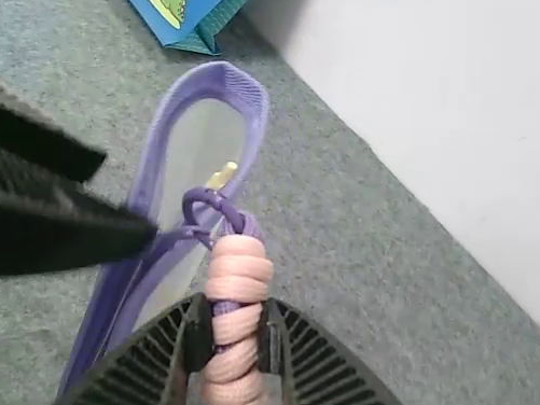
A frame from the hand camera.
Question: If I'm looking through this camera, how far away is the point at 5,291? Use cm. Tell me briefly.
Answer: From the lens, the point at 5,291 is about 33.4cm away.

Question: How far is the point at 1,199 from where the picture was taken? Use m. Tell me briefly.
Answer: The point at 1,199 appears at a camera distance of 0.107m.

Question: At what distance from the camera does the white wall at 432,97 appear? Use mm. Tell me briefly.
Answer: The distance between the lens and the white wall at 432,97 is 510mm.

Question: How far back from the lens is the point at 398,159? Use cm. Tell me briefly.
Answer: Relative to the camera, the point at 398,159 sits at a depth of 56.0cm.

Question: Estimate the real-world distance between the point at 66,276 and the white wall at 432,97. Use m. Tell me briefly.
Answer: Between the point at 66,276 and the white wall at 432,97, the distance is 0.390m.

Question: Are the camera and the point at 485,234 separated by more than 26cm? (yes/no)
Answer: Yes.

